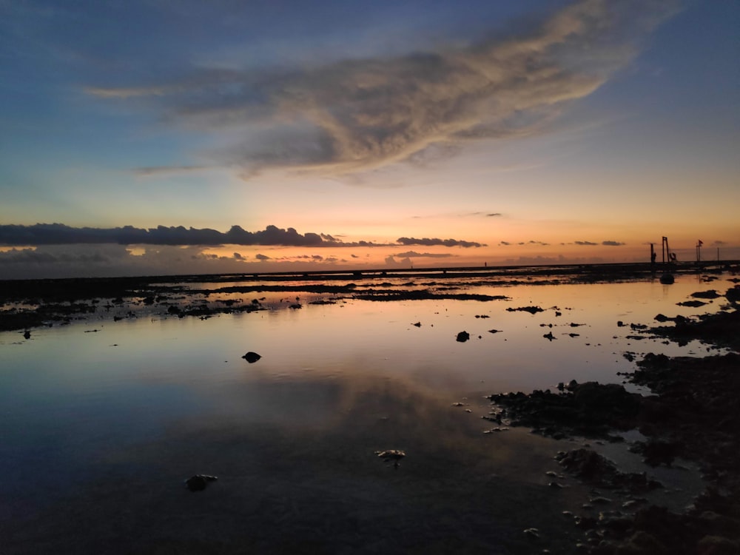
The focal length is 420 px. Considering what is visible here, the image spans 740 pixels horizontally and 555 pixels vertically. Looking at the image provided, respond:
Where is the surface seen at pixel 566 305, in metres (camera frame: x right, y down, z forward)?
(19.86, 2.80, 42.69)

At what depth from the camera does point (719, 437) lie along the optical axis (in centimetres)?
1071

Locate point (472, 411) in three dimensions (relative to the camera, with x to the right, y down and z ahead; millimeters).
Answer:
(3327, 4360, 13711)

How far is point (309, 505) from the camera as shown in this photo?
28.5 ft

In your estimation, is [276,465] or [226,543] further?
[276,465]

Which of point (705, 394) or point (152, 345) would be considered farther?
point (152, 345)

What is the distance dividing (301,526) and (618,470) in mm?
7077

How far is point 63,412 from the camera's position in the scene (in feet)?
49.1

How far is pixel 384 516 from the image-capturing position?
8.23 meters

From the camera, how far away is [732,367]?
1586 centimetres

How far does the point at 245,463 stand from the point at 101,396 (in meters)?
9.75

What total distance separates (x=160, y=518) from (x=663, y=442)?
11537mm

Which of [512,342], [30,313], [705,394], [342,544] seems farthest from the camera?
[30,313]

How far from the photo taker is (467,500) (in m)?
8.63

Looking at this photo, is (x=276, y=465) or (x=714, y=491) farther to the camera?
(x=276, y=465)

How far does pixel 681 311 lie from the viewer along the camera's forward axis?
119 ft

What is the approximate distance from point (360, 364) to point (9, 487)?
13.5m

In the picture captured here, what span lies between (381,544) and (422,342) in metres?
19.0

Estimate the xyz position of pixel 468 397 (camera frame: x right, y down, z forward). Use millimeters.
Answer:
(3522, 4320, 15172)

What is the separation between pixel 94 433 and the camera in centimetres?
1296

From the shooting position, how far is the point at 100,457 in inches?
445

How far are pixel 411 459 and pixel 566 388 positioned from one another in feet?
25.7

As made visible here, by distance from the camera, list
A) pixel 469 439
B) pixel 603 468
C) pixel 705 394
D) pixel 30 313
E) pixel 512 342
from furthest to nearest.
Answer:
pixel 30 313 → pixel 512 342 → pixel 705 394 → pixel 469 439 → pixel 603 468
